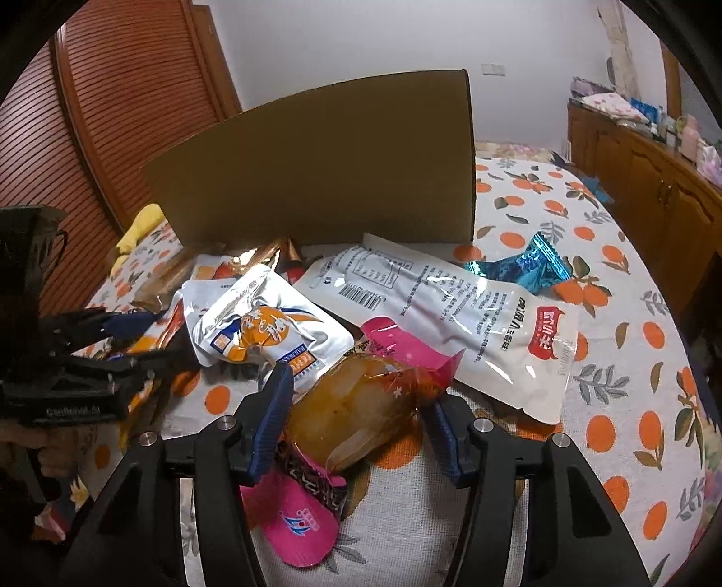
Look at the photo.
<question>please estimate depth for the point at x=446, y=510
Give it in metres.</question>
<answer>0.081 metres.</answer>
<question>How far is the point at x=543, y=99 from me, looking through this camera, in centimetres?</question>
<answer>124.0 centimetres.</answer>
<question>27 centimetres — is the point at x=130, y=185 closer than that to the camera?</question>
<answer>No.</answer>
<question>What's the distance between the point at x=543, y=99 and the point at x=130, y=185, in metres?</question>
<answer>2.434 metres.</answer>
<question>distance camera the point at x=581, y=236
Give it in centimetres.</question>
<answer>16.7 centimetres.</answer>
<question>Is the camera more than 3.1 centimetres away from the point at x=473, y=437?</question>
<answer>Yes.</answer>
